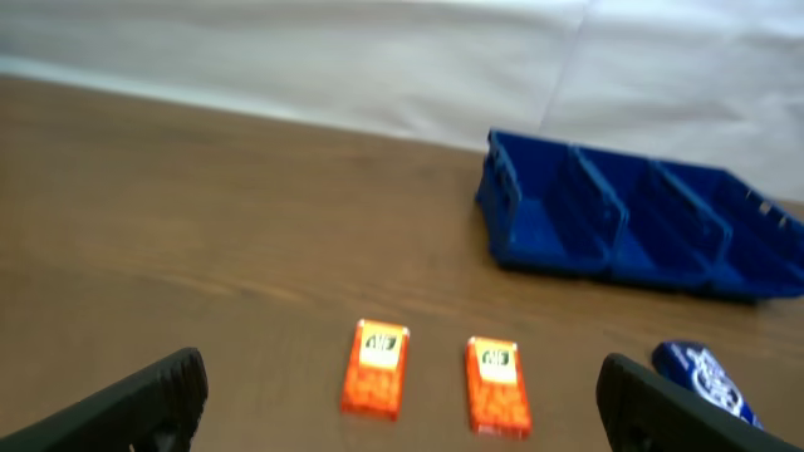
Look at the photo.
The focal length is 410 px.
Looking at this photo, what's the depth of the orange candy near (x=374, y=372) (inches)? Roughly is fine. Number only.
10
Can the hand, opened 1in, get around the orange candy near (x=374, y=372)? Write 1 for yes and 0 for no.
0
